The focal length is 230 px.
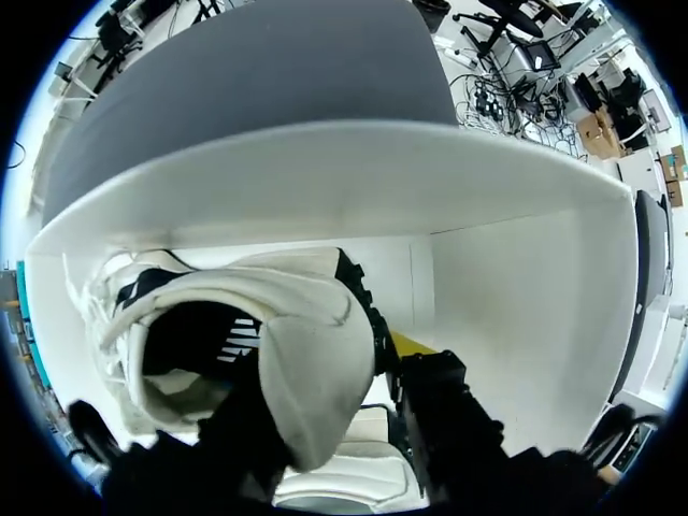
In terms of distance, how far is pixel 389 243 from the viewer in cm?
15.6

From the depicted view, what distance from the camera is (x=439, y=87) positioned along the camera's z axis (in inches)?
6.41

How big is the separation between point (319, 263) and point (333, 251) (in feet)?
0.048

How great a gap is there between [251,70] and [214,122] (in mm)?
69

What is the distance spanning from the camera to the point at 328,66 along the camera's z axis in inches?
6.34

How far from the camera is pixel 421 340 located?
15.5 centimetres

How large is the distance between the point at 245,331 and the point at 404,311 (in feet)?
0.352

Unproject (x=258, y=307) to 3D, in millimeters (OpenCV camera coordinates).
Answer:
(-32, 19, 70)

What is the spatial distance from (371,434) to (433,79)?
12.43 inches

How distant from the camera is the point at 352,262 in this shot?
0.154 m

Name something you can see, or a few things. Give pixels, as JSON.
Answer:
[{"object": "box wall", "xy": [516, 278]}]

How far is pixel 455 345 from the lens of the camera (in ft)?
0.420

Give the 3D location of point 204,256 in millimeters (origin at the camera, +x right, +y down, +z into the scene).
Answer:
(-115, 5, 150)

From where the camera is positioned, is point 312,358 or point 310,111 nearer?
point 312,358

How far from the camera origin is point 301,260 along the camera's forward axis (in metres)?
0.139

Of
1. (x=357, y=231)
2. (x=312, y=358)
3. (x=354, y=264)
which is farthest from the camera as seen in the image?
(x=354, y=264)

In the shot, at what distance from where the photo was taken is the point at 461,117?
36.85 inches

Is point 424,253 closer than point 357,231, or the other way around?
point 357,231
